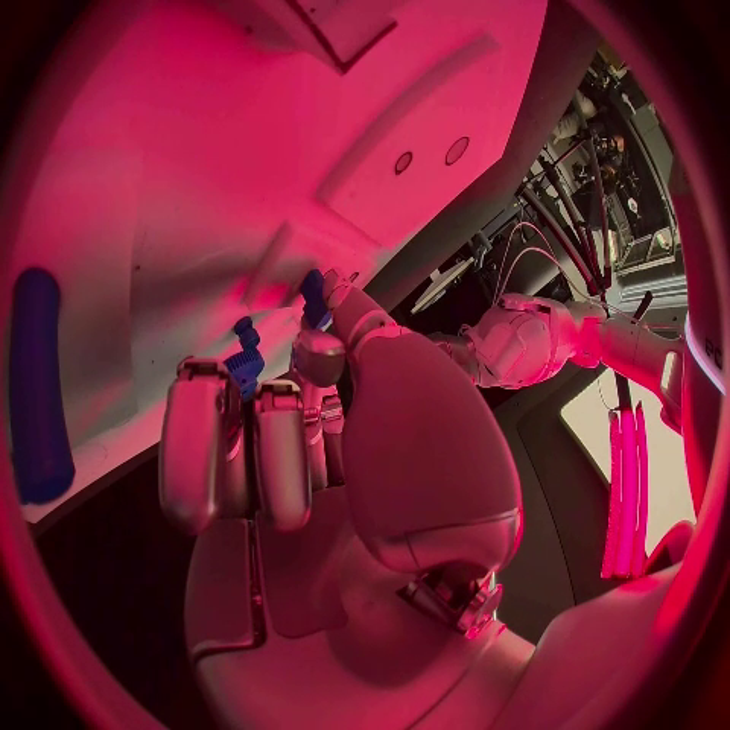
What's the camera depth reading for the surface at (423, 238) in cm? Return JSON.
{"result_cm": 23.9}
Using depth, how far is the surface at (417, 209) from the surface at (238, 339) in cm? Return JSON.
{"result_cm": 15.8}
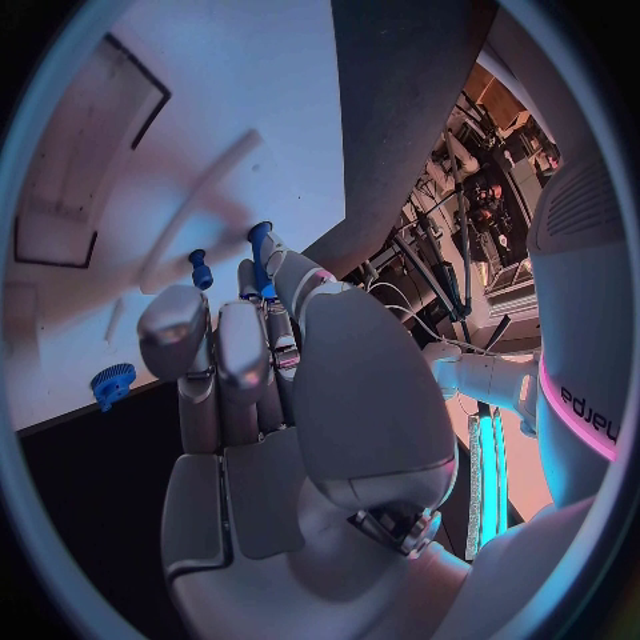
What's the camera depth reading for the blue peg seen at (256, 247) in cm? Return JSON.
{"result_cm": 12.1}
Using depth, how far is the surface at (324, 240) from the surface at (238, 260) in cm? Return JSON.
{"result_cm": 14.3}
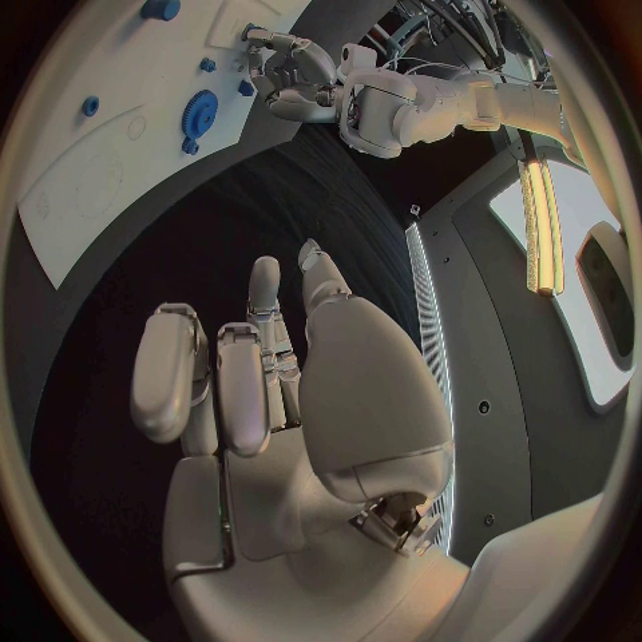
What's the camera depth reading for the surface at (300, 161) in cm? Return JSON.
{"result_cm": 127.1}
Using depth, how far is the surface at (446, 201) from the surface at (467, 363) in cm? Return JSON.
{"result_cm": 197.1}
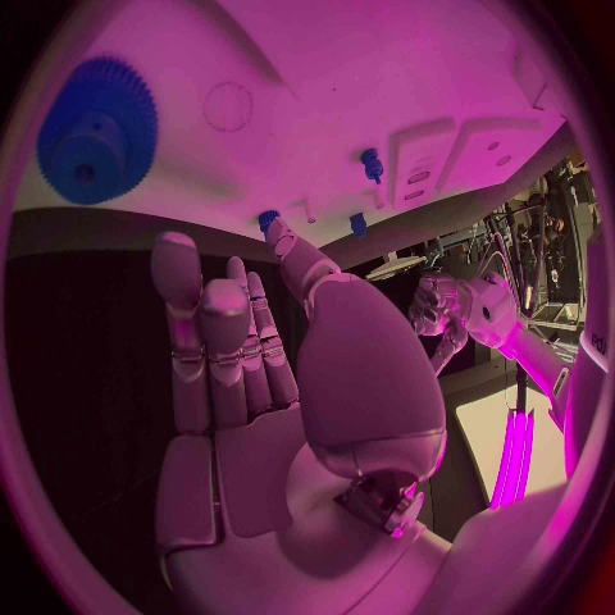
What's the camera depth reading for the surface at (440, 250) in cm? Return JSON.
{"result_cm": 97.0}
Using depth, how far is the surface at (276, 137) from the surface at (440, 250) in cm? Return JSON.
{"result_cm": 136.8}
